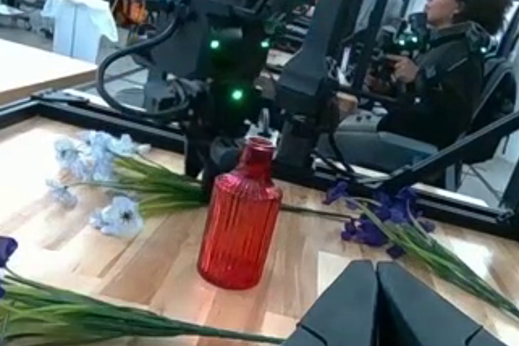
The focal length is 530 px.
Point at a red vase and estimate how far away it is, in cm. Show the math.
Position in the image: (248, 194)
Edges: (227, 289), (258, 138)
Apparent span = √((258 - 227)² + (289 - 138)²) = 154 px
Physical span ≈ 13.2 cm
Depth = focal length × physical span / apparent span = 530 × 13.2 / 154 = 45.4 cm
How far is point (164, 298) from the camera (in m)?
0.41
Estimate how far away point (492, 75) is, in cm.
215.8
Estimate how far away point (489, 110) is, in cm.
219.3
